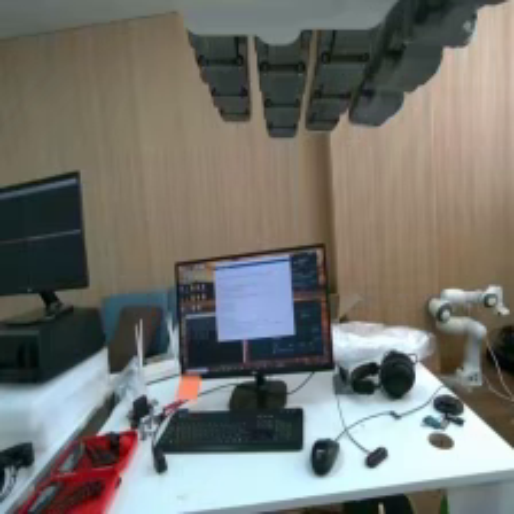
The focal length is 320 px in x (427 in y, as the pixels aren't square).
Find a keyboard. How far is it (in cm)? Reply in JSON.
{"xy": [251, 430], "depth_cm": 94.5}
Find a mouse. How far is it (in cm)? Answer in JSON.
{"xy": [324, 453], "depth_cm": 79.3}
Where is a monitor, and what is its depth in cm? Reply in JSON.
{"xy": [255, 315], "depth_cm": 110.0}
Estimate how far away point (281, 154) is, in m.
2.727
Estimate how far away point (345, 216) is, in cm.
256.2
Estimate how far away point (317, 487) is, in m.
0.744
